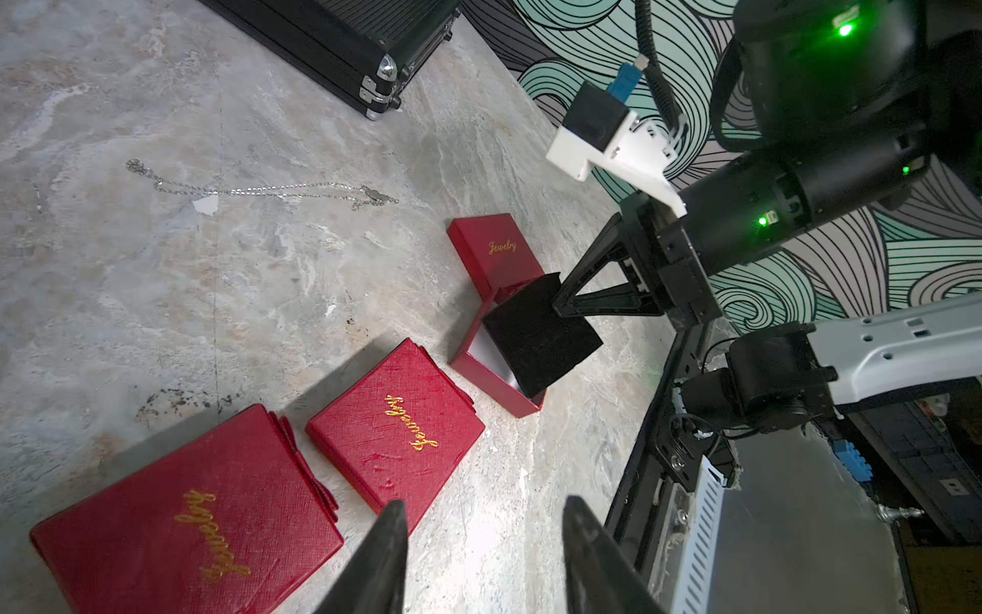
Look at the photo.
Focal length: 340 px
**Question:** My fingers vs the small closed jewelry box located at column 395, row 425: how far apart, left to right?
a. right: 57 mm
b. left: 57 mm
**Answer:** b

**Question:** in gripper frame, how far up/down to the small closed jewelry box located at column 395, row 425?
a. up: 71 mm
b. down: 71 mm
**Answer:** b

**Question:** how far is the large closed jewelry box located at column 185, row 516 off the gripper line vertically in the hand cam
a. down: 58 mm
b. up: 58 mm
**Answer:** a

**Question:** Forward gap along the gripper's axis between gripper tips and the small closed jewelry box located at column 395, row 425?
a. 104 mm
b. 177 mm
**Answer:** a

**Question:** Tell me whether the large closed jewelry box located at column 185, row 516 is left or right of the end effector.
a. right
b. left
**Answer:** b

